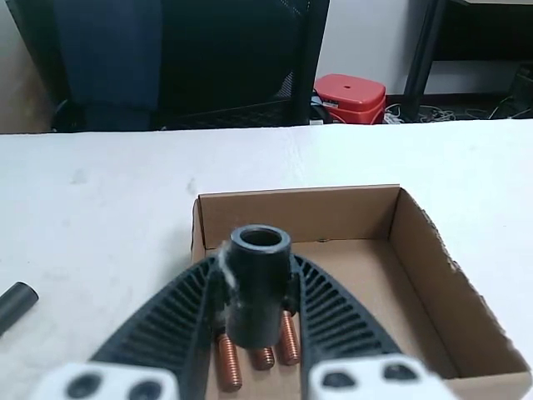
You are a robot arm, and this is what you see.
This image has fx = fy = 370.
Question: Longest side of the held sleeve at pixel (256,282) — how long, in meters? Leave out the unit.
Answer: 0.042

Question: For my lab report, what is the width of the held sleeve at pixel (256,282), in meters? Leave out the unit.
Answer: 0.020

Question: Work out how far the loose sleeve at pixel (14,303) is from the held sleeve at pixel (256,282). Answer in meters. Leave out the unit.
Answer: 0.192

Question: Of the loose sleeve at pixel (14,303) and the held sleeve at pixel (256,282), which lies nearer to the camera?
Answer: held sleeve

